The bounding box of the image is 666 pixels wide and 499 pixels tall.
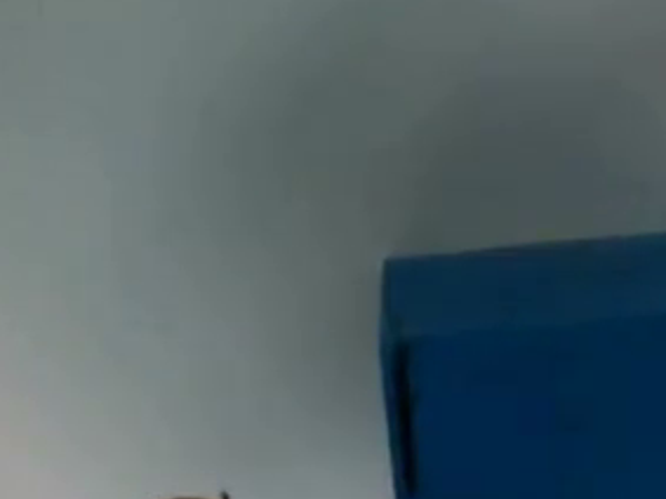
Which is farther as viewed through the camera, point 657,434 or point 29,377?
point 29,377

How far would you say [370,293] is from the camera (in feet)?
0.592

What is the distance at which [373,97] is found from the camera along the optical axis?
0.177 m

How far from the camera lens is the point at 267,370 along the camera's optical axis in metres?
0.182

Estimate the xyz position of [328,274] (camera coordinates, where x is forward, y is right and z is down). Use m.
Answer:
(0.180, -0.001, 0.003)

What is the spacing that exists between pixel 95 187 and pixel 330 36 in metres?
0.035

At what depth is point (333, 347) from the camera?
18.1 centimetres

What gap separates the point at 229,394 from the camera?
0.183 m

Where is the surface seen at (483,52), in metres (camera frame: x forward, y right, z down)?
(0.176, 0.019, -0.024)

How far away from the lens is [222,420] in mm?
183

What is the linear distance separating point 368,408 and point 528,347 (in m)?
0.053

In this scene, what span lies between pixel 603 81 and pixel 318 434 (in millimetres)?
57

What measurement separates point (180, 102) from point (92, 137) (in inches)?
0.47

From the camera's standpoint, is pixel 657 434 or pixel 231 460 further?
pixel 231 460

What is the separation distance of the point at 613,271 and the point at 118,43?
0.220 ft

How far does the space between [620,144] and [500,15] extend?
22mm

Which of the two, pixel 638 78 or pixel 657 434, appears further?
pixel 638 78

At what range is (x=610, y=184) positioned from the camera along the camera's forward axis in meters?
0.178

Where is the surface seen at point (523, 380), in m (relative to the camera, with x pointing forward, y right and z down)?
(0.132, 0.017, 0.012)

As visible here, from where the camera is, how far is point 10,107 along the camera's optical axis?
179mm

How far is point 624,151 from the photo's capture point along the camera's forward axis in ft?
0.582
